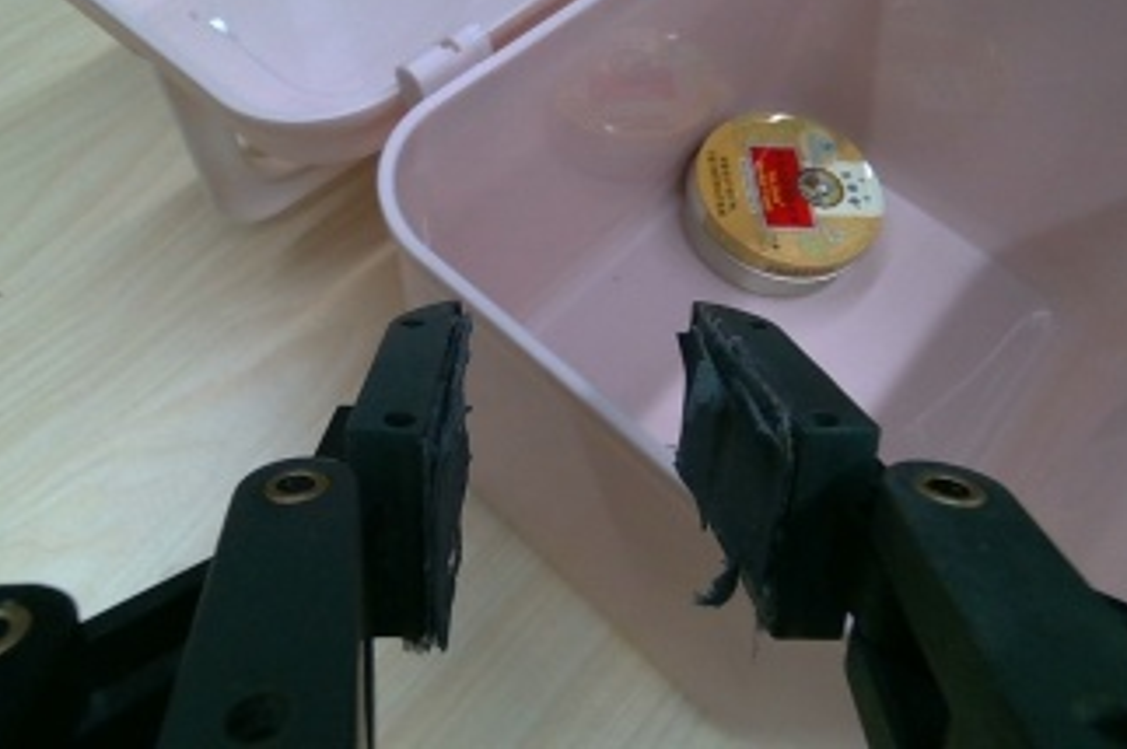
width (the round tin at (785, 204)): 2.6 inches
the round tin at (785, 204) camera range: 10.7 inches
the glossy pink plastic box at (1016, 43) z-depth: 9.5 inches
